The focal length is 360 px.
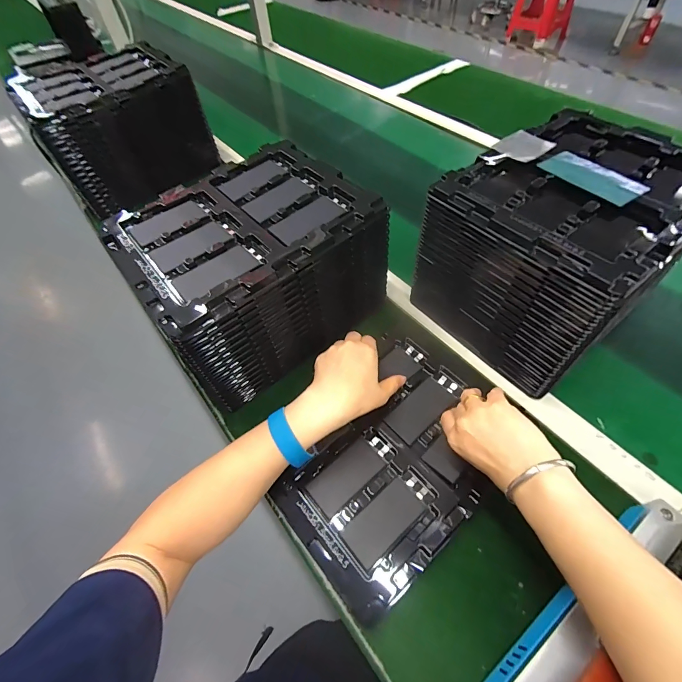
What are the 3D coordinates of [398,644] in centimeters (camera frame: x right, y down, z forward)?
(5.1, 27.3, 32.4)

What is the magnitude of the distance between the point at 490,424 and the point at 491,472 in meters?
0.041

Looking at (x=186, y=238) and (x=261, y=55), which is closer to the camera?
(x=186, y=238)

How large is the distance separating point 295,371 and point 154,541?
0.251 metres

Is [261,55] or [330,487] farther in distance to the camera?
[261,55]

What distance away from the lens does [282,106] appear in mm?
1404

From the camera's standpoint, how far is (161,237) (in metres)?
0.411

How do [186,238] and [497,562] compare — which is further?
[186,238]

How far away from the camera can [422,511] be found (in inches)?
14.47

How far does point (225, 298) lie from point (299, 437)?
152 mm

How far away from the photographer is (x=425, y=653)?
321mm

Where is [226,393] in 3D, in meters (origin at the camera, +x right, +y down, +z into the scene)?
(-0.140, 0.064, 0.439)

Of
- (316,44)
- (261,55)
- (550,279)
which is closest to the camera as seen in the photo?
(550,279)

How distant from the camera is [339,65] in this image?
5.071ft

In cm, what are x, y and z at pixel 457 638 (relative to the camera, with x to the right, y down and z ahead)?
(10.5, 26.9, 32.5)

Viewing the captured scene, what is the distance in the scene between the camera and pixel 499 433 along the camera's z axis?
12.31 inches

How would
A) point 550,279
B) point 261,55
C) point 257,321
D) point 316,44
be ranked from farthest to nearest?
point 316,44
point 261,55
point 257,321
point 550,279

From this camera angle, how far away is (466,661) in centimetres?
31.6

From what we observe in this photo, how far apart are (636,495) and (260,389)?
438 millimetres

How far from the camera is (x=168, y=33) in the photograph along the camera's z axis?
45.21 inches

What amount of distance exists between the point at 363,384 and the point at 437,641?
0.240 metres

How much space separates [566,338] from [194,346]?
37.0 cm

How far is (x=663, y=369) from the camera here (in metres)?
0.469
